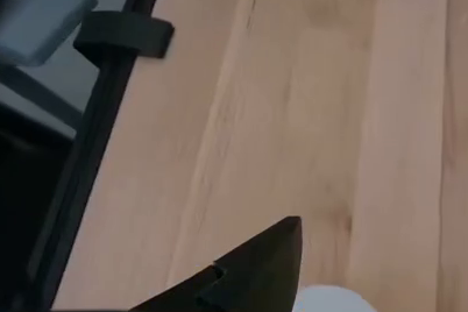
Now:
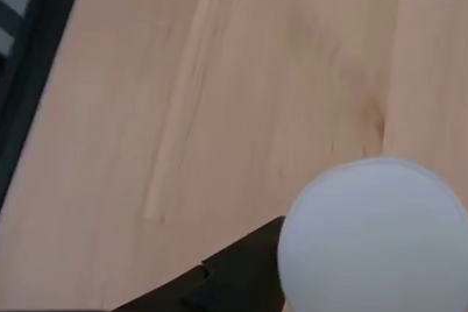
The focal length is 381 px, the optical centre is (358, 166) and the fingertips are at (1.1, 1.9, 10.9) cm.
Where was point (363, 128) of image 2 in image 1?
[335, 228]
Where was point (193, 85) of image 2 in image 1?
[203, 192]
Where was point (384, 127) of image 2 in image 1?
[352, 228]
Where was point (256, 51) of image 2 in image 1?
[252, 165]
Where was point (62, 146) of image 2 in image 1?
[104, 235]
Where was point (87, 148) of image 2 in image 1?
[123, 238]
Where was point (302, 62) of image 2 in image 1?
[287, 173]
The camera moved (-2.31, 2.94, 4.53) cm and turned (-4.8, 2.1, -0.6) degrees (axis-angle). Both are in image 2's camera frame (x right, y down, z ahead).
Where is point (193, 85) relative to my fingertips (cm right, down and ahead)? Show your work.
In image 1: (203, 192)
Lens distortion: small
Without the rotation = (203, 192) rotated by (4.8, -2.1, 0.6) degrees = (187, 158)
Disparity in y = 158 - 85 = 73 px
Pixels from centre = 158 - 166 = -8 px
Depth = (focal length · move down - pixels from centre · move ahead) / disparity = (381 · 2.94 - (-8) · 4.53) / 73 = (1120.14 - (-36.24)) / 73 = 1156.38 / 73 = 15.8 cm
Right of the camera = (x - centre x) · depth / focal length = (193 - 358) · 15.8 / 381 = -6.8 cm
Down from the camera = (y - centre y) · depth / focal length = (85 - 166) · 15.8 / 381 = -3.4 cm
Offset = (right, down, depth) - fingertips = (-6.8, -3.4, 15.8) - (1.1, 1.9, 10.9) = (-7.9, -5.3, 4.9) cm
Between the fingers? no
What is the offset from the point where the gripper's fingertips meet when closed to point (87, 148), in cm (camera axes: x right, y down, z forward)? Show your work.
In image 1: (123, 238)
Lens distortion: small
Without the rotation = (123, 238) rotated by (4.8, -2.1, 0.6) degrees = (106, 204)
Disparity in y = 204 - 148 = 56 px
Pixels from centre = 204 - 166 = 38 px
Depth = (focal length · move down - pixels from centre · move ahead) / disparity = (381 · 2.94 - 38 · 4.53) / 56 = (1120.14 - 172.14) / 56 = 948 / 56 = 16.9 cm
Right of the camera ≈ -12.2 cm
Down from the camera ≈ -0.8 cm
Offset = (right, down, depth) - fingertips = (-12.2, -0.8, 16.9) - (1.1, 1.9, 10.9) = (-13.3, -2.7, 6.0) cm
Between the fingers? no
